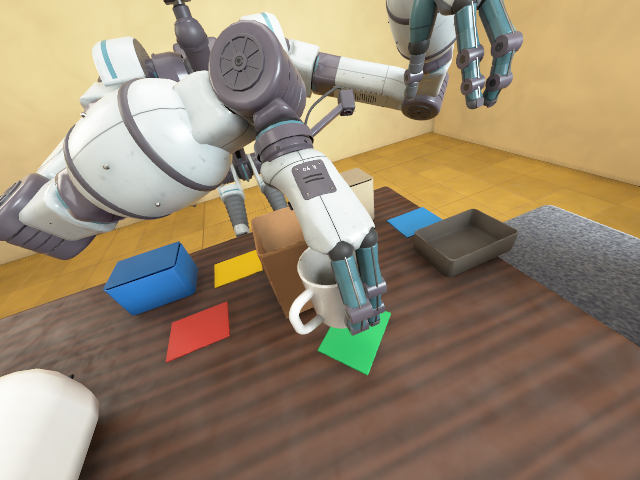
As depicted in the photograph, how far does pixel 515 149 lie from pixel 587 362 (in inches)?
107.80

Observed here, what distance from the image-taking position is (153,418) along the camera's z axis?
1.065ft

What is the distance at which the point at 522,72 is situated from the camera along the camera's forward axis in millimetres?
2033

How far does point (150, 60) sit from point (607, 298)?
1.326 m

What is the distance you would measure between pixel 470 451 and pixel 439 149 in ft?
9.909

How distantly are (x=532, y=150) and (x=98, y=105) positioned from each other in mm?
2971

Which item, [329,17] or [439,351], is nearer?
[439,351]

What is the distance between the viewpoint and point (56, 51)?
173.2cm

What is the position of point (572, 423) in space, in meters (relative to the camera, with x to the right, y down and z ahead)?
(0.268, 0.195, 0.252)

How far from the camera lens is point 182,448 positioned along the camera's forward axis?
0.293 m

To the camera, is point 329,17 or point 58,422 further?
point 329,17

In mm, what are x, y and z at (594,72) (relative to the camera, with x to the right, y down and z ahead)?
(1907, -1164, 1651)

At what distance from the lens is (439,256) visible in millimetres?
417

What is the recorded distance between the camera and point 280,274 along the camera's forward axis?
1.209 ft

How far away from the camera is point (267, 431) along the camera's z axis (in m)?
0.291

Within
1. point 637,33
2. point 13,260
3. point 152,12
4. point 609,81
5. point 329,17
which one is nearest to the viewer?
point 637,33

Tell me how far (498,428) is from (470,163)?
2.611 metres

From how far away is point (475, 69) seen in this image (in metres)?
0.294

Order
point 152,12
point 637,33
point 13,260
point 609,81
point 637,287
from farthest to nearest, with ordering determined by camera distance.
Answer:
point 13,260, point 152,12, point 609,81, point 637,33, point 637,287

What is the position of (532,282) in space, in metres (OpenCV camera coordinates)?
(0.347, 0.069, 0.388)

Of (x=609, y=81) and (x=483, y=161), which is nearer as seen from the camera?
(x=609, y=81)

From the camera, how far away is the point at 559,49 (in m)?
1.773

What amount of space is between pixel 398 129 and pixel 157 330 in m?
3.298
